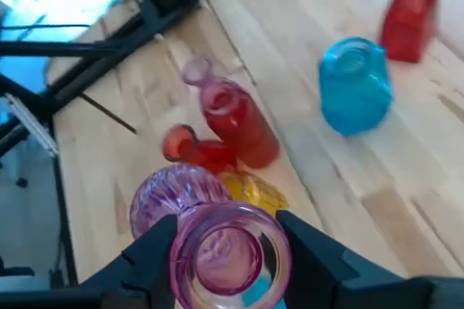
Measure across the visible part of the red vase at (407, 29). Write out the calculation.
True size ≈ 5.9 cm
Opposite edges: (382, 29), (435, 31)
Apparent size = √((435 - 382)² + (31 - 29)²) = 53 px
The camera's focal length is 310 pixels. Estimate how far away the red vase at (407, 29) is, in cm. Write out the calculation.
Depth = focal length × true size / apparent size = 310 × 5.9 / 53 = 34.5 cm
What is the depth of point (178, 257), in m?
0.083
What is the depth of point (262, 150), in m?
0.355
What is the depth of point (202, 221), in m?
0.085
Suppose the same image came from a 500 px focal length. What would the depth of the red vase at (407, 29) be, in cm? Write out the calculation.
Depth = focal length × true size / apparent size = 500 × 5.9 / 53 = 55.7 cm
